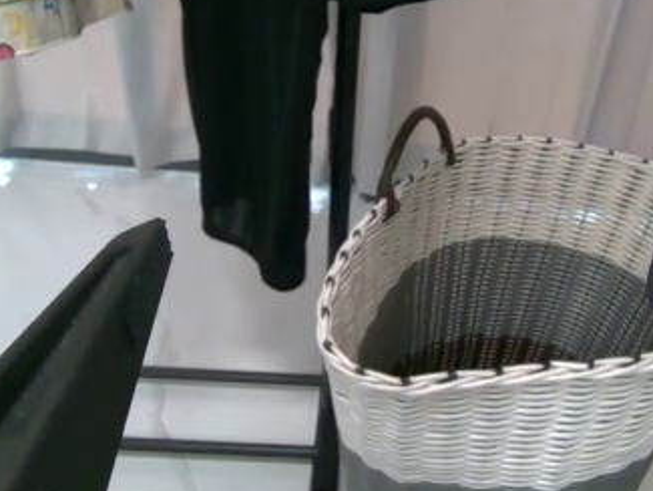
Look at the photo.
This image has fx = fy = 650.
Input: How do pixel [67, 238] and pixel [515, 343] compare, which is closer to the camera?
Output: Pixel [515, 343].
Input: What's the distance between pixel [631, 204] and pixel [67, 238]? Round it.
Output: About 106 cm.
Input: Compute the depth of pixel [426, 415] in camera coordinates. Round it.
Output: About 49 cm.
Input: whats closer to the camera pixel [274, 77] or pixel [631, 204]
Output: Pixel [274, 77].
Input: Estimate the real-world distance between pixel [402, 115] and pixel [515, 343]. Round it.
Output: About 69 cm.
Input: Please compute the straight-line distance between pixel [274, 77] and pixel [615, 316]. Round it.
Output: About 57 cm.
